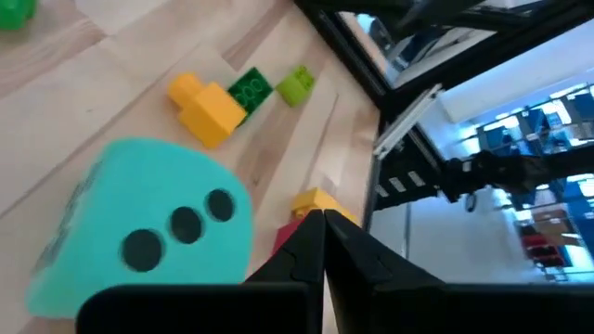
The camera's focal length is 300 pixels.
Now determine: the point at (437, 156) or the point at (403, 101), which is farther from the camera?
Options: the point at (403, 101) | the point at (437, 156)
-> the point at (437, 156)
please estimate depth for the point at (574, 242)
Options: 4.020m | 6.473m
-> 4.020m
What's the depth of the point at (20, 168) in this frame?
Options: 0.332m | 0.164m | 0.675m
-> 0.164m
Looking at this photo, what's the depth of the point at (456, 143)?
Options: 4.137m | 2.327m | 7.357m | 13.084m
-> 4.137m
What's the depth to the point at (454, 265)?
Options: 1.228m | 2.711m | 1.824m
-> 2.711m
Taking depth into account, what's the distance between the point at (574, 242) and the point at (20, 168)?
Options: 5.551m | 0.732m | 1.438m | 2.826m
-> 5.551m
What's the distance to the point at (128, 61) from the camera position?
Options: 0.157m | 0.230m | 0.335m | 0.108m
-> 0.230m
